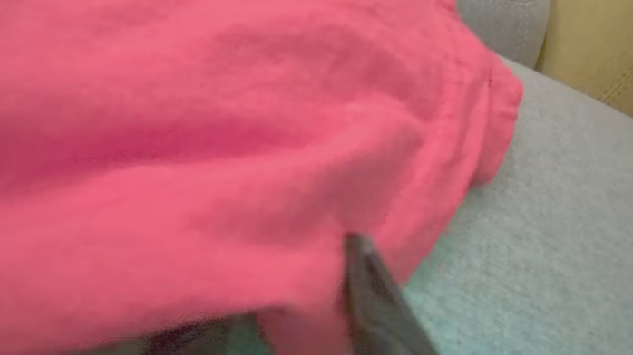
Query: How far back from the lens is the surface at (586, 46)?
Result: 40.5cm
Query: how far between the surface at (485, 311) and the surface at (585, 106)
Result: 13.9cm
Query: depth of the surface at (425, 267)
Result: 11.9cm
Query: What's the straight distance from the surface at (586, 46) over to the surface at (624, 167)?
Result: 26.8cm
Query: How far do you reckon the surface at (452, 308) is from the surface at (465, 317)?
Result: 0.4cm
